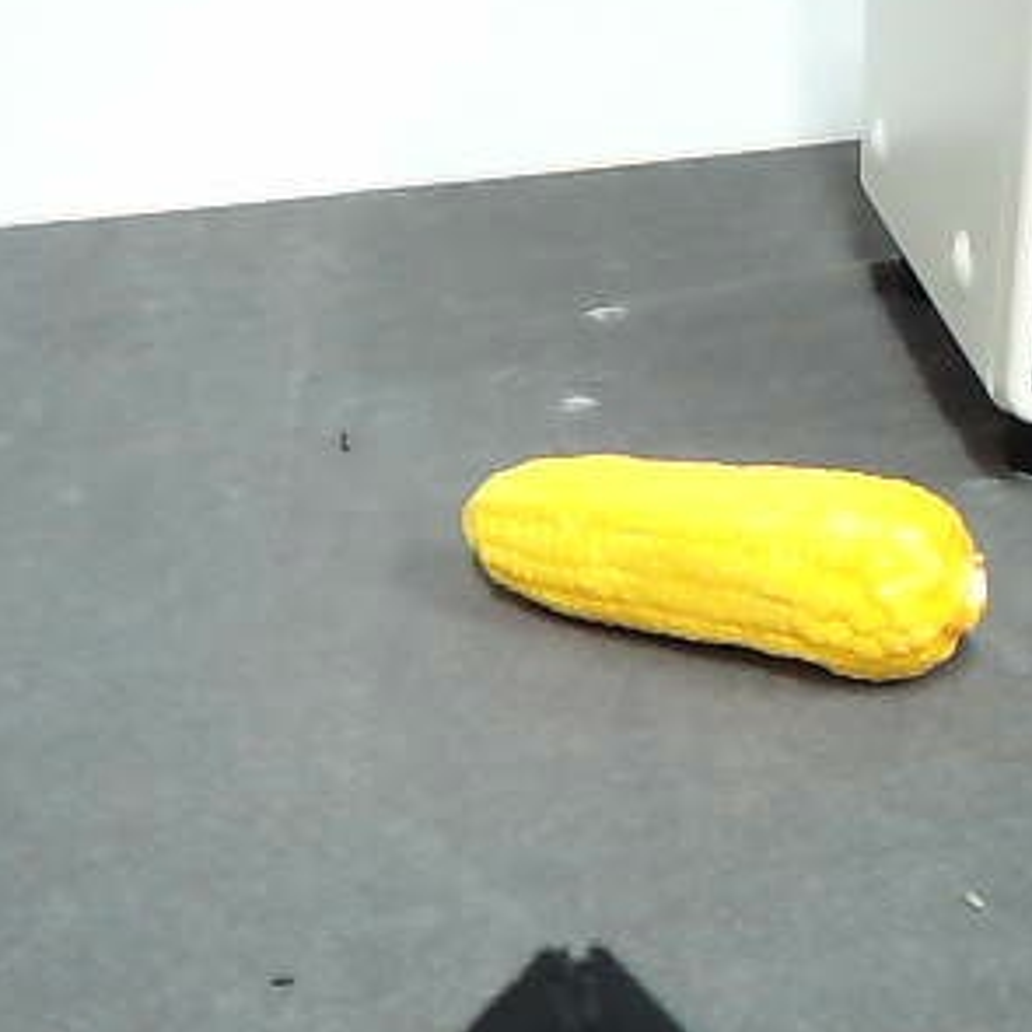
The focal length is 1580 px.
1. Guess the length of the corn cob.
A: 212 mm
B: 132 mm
B
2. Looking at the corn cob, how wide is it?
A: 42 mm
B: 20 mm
A
